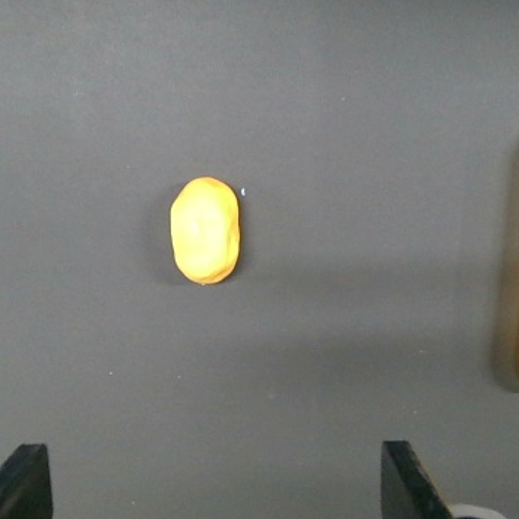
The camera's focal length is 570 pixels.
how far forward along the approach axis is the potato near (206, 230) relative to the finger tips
0.32 m.
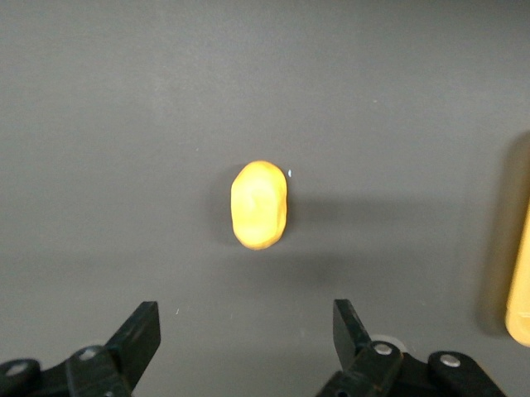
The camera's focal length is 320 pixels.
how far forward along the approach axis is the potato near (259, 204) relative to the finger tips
0.16 m.
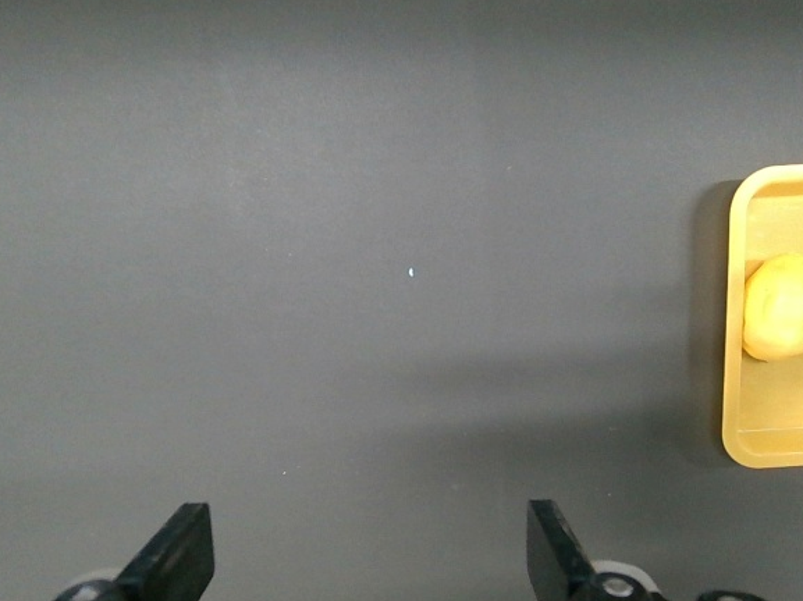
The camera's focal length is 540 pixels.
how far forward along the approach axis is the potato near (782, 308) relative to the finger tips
0.28 m.
